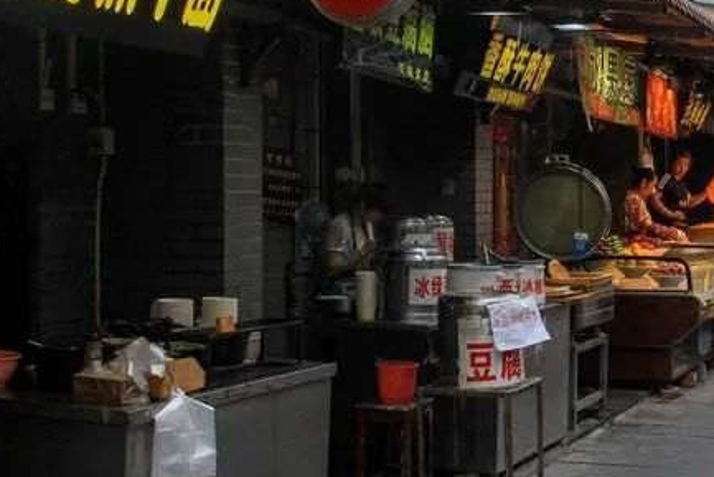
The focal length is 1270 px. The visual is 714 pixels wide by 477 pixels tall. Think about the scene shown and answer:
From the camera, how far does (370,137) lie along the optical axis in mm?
9852

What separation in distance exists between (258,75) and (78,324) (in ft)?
5.64

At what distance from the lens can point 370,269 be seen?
7.97 metres

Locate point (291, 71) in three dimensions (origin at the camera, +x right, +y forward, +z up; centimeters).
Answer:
(-44, 851, 111)

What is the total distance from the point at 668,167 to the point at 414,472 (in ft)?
38.8

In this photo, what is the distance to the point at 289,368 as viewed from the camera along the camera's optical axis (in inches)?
220

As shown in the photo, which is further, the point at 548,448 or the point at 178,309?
the point at 548,448

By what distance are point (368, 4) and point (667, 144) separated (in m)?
13.4

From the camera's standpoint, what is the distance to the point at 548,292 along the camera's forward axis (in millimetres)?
8614

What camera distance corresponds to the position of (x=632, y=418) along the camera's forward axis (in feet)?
31.9

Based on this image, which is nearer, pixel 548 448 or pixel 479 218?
pixel 548 448

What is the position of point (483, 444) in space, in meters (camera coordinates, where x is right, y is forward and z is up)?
(0.74, 7.44, -1.20)

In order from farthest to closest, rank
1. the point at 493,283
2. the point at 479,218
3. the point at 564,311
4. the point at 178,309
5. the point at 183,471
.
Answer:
the point at 479,218
the point at 564,311
the point at 493,283
the point at 178,309
the point at 183,471

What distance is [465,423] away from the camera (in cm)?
748

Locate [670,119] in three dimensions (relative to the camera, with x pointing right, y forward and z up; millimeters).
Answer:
(3257, 12958, 1232)

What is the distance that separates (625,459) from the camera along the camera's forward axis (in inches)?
328

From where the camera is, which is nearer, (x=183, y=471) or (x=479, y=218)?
(x=183, y=471)

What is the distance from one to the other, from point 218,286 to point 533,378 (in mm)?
1817

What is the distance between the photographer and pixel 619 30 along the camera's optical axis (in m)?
10.5

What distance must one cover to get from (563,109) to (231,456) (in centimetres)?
1011

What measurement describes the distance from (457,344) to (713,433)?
323cm

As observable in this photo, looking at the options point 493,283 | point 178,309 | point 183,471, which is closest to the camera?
point 183,471

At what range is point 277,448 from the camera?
5381mm
